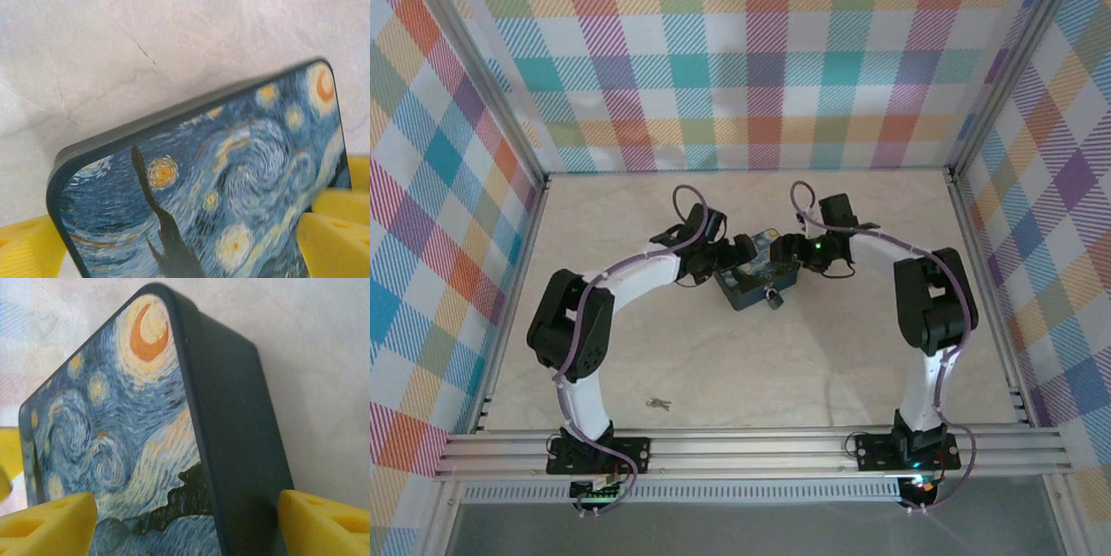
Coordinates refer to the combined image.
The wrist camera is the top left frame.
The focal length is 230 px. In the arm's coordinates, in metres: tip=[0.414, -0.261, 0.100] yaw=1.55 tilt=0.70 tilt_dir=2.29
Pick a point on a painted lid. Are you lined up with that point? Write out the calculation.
Painted lid: pixel (231, 185)
Where the gripper would land if lowered vertically: (182, 225)
Gap right in the picture ≈ 0.026 m
Gap up in the picture ≈ 0.014 m
Picture right, in the arm's axes = (cos(yaw), sin(yaw)) = (cos(1.55), sin(1.55)) = (0.021, 1.000)
Picture up, in the arm's axes = (-sin(yaw), cos(yaw)) = (-1.000, 0.021)
Move = gap right × picture right + gap up × picture up = 0.026 × (0.021, 1.000) + 0.014 × (-1.000, 0.021) = (-0.013, 0.026) m
New position = tip + move = (0.414, -0.261) + (-0.013, 0.026) = (0.401, -0.235) m
Distance to move = √((-0.013)² + 0.026²) = 0.029 m
Lined up (within 0.02 m)? 0.029 ≥ 0.02, so no
